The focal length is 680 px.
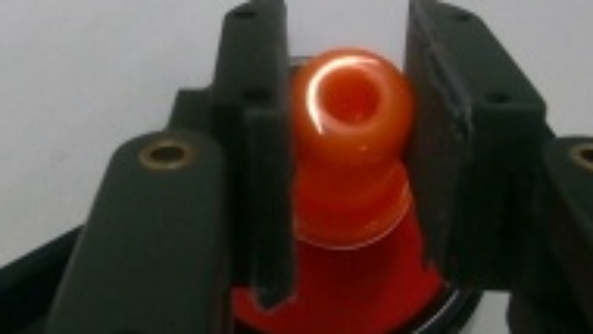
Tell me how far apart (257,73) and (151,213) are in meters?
0.025

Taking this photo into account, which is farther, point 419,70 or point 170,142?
point 419,70

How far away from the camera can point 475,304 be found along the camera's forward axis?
0.412 feet

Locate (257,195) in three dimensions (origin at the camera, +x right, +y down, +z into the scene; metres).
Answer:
(-0.004, 0.003, 0.078)

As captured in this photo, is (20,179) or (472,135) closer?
(472,135)

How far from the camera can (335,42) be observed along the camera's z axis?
0.164m

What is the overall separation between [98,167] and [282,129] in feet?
0.258

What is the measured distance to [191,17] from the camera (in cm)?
16.4

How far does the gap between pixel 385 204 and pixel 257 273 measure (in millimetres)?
33

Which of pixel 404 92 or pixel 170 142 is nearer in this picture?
pixel 170 142

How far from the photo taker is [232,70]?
0.083 meters

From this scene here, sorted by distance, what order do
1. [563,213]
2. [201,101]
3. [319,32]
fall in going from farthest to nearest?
[319,32] > [201,101] > [563,213]

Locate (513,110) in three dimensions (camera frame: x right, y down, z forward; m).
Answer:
(0.024, -0.006, 0.076)

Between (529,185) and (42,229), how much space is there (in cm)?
9.8

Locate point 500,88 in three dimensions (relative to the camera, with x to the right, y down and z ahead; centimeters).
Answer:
(2.4, -0.9, 8.0)

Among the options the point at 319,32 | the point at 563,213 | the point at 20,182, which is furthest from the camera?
the point at 319,32

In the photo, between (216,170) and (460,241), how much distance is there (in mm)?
32

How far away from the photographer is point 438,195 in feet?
0.285

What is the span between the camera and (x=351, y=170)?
0.322ft

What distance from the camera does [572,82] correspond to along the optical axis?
16.4cm

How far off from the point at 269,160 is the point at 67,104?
0.088 metres

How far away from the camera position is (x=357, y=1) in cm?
17.0

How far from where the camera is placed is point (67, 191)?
0.140 metres
